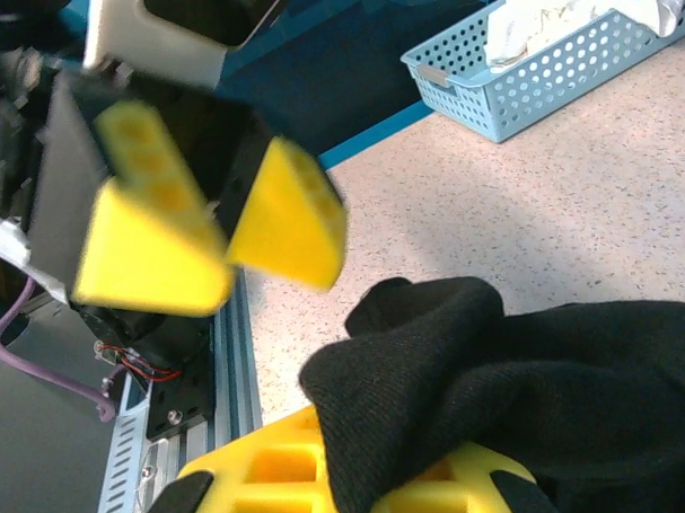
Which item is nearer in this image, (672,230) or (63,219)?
(63,219)

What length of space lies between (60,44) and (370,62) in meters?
0.544

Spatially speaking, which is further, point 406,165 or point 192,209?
point 406,165

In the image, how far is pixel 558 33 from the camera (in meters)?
0.571

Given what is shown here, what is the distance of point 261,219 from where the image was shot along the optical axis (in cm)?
18.0

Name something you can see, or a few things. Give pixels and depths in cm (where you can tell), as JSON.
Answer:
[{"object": "basket", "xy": [523, 86], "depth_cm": 48.5}, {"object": "black fabric", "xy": [466, 356]}]

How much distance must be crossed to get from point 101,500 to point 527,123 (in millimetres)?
586

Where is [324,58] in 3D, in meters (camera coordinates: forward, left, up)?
(0.651, 0.027, 0.293)

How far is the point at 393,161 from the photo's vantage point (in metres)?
0.599

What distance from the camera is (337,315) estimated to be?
1.425 ft

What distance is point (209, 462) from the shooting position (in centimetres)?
6.6

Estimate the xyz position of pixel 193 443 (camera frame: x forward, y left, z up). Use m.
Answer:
(0.394, 0.134, -0.168)

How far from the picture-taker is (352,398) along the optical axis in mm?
68

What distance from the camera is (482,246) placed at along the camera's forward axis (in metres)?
0.418

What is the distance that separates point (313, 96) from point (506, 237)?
40.1cm

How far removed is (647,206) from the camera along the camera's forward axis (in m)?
0.371

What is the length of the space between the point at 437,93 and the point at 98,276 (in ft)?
1.854

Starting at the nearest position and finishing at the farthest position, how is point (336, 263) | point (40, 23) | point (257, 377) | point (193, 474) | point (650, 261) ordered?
1. point (193, 474)
2. point (336, 263)
3. point (40, 23)
4. point (650, 261)
5. point (257, 377)
